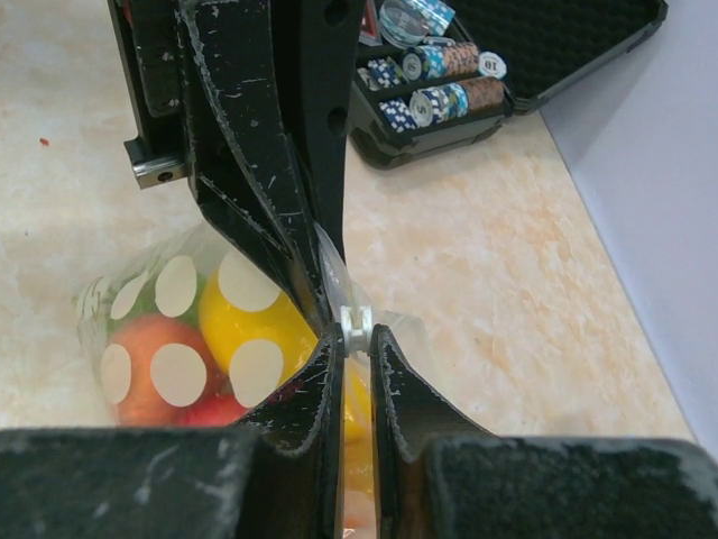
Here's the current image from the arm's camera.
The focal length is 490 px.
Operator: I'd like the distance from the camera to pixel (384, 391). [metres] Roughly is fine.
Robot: 0.09 m.
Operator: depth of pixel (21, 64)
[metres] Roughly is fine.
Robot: 0.39 m.
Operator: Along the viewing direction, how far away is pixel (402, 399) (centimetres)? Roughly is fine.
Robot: 9 cm.
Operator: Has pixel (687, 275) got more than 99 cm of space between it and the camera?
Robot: No.
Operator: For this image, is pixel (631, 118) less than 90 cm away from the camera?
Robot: Yes.
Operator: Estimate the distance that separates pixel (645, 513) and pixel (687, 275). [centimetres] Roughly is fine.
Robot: 66 cm.
